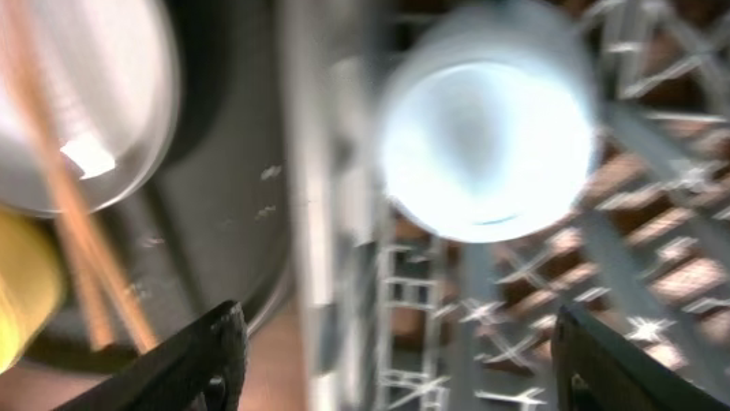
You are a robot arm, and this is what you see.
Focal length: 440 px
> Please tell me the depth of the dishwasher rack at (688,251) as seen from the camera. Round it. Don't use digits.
Twenty-two centimetres
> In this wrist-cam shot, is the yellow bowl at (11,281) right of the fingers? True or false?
False
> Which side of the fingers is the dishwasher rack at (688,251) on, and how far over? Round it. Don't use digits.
Right: fifteen centimetres
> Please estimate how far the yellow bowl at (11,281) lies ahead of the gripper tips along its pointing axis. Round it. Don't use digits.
Thirteen centimetres
